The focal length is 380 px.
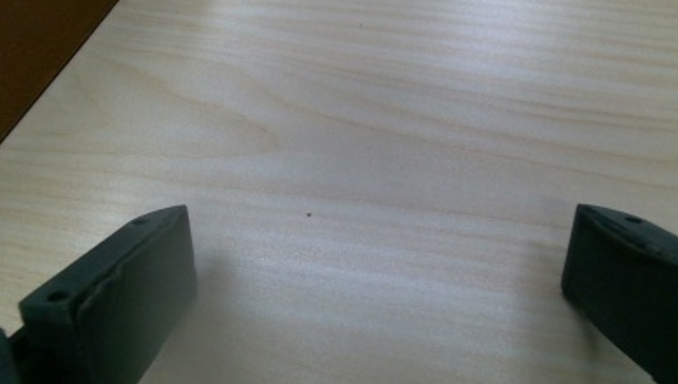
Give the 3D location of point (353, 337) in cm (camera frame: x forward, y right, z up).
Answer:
(9.1, 0.4, -3.5)

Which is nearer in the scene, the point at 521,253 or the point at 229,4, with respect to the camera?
the point at 521,253

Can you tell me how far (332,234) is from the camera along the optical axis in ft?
0.338

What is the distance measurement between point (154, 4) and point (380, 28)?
8.8 cm

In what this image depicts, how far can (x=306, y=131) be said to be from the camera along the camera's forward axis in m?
0.119

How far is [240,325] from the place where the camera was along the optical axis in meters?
0.093

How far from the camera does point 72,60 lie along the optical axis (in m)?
0.135

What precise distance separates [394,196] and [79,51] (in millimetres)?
124

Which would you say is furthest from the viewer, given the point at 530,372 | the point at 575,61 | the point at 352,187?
the point at 575,61

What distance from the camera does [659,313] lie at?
6.2 centimetres

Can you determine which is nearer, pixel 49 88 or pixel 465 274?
pixel 465 274

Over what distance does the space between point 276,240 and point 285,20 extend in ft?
0.285

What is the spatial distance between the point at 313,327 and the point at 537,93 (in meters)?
0.102

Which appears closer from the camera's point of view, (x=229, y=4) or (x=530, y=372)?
(x=530, y=372)

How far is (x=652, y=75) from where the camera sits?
0.417ft

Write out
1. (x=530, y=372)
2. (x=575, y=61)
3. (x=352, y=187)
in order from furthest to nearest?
(x=575, y=61) → (x=352, y=187) → (x=530, y=372)

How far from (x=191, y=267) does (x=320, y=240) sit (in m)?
0.034

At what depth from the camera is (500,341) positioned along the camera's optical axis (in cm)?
9.0

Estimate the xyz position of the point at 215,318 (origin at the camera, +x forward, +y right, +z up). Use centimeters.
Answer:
(9.4, -3.0, -3.1)

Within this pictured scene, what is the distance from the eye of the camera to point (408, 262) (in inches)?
3.90

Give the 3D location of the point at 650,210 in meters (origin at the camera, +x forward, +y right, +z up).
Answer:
(0.104, 0.087, -0.005)

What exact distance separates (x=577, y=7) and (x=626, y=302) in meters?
0.124

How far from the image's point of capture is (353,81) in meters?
0.128
